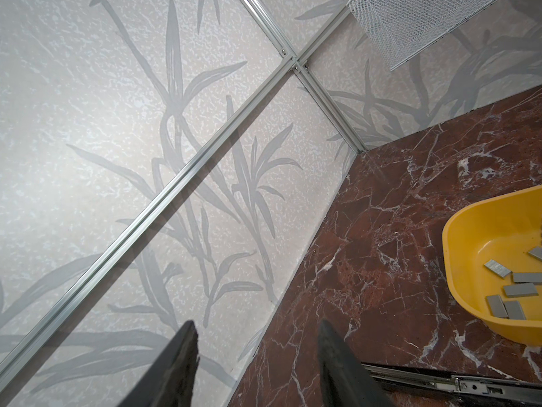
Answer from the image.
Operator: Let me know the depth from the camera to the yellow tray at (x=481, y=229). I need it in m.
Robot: 0.352 m
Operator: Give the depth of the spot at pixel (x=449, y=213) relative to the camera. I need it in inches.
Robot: 17.3 in
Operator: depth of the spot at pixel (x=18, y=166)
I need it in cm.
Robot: 39.6 cm
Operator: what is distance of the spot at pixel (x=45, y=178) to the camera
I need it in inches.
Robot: 16.3 in
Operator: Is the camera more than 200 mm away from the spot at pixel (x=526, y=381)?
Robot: Yes
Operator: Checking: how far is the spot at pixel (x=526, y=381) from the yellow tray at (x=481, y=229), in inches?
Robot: 6.8 in
